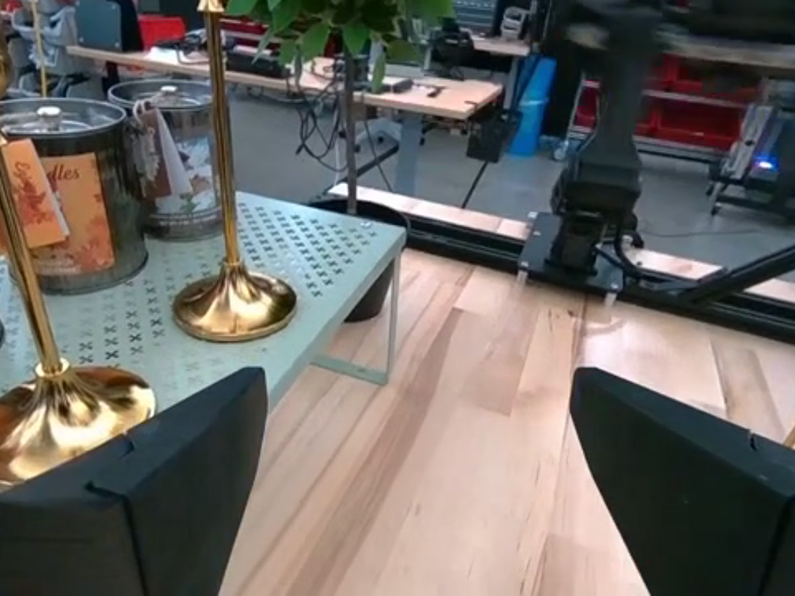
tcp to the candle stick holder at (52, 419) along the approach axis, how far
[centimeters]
7.4 cm.
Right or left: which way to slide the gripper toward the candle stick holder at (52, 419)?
Left.
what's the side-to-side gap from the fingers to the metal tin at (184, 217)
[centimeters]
Left: 13.9 cm.
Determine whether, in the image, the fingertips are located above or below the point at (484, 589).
Above.
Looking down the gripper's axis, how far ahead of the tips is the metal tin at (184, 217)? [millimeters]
259 mm.
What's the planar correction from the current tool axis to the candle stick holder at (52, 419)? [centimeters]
Left: 13.0 cm and down: 5.3 cm.
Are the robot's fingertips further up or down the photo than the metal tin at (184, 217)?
Down.
